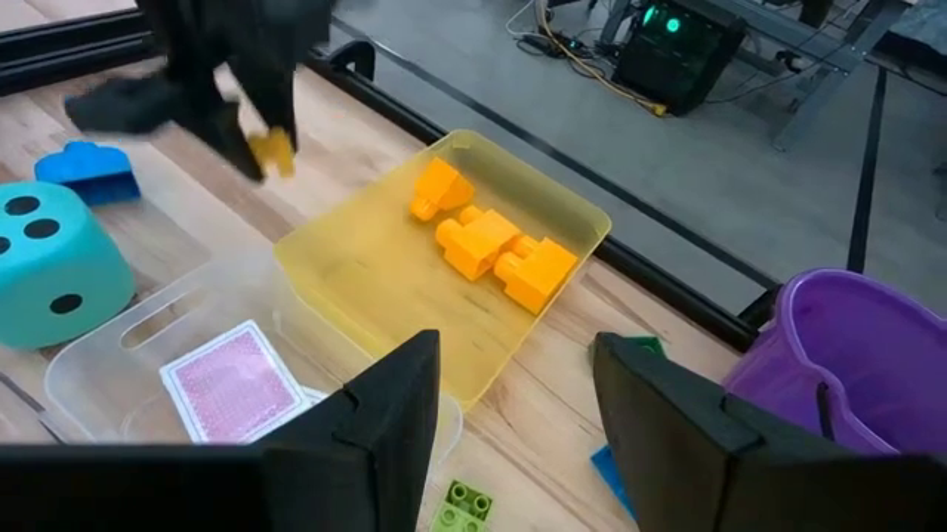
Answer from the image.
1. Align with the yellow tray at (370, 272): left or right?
Left
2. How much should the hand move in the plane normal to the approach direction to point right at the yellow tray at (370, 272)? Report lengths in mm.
106 millimeters to the left, 102 millimeters down
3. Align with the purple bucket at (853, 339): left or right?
Right
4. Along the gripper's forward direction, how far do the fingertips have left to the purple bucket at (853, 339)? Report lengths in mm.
256 millimeters
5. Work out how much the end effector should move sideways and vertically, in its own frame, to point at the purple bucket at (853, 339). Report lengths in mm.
304 millimeters to the right, 139 millimeters down
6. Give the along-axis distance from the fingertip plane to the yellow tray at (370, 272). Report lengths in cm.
31.3 centimeters
